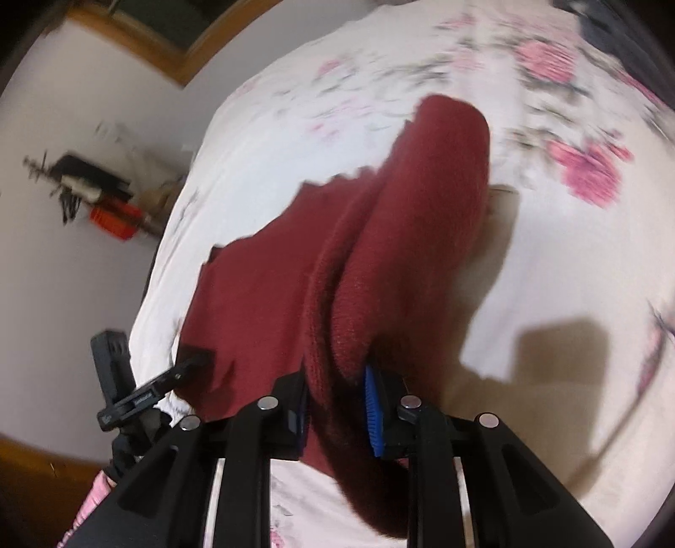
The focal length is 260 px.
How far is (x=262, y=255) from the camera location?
0.350m

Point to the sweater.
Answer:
[404,235]

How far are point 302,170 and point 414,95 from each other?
234 millimetres

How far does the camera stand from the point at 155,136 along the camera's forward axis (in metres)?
1.621

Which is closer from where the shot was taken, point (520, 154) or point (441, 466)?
point (441, 466)

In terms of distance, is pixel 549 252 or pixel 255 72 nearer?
pixel 549 252

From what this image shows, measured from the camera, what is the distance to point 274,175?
460mm

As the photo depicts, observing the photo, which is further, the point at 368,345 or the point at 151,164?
the point at 151,164

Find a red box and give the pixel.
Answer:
(113, 219)

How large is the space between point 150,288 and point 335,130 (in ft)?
2.278

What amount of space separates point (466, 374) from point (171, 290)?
24.47 inches

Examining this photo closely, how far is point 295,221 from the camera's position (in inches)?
13.59

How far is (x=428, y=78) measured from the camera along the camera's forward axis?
31.6 centimetres

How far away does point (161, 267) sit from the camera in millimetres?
648

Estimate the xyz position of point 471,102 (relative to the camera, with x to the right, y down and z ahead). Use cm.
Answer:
(18.0, -25.2, 25.0)

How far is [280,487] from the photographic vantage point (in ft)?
0.681

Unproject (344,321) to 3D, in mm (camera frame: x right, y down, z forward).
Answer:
(2, 13, 102)

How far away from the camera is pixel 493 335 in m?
0.174

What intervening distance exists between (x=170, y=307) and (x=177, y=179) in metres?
2.342
